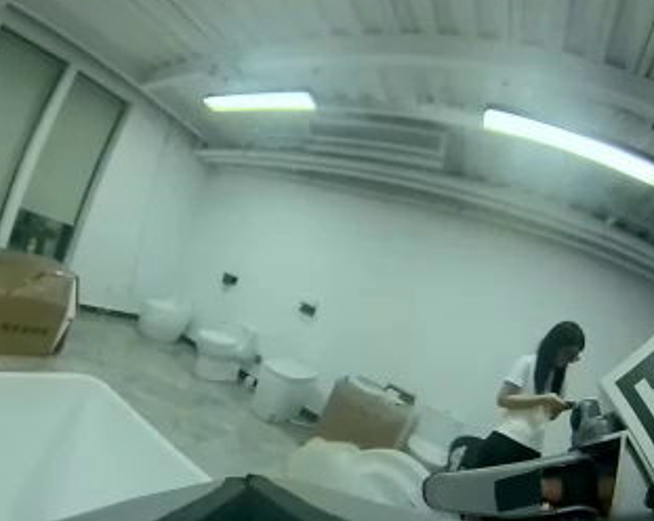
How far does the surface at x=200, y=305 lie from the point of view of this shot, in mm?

3842 mm

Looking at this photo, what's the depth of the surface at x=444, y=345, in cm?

290.1 cm

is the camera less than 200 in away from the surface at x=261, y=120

yes

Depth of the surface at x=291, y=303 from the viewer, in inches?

137.0 in

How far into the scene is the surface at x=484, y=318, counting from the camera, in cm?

287.6 cm

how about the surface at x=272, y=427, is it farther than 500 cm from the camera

no

